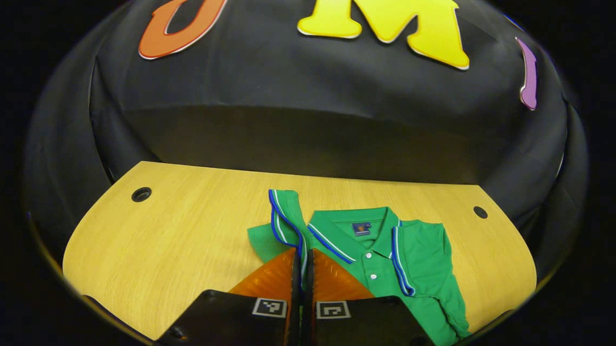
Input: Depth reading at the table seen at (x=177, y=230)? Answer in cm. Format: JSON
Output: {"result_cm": 20.7}
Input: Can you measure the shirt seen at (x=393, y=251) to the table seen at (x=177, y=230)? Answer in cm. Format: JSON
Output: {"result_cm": 33.2}
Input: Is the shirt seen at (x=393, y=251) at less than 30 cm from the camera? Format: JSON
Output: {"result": true}
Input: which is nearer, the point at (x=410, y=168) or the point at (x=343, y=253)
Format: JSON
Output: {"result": "point at (x=343, y=253)"}
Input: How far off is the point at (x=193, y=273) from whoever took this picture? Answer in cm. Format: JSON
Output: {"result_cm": 15.3}
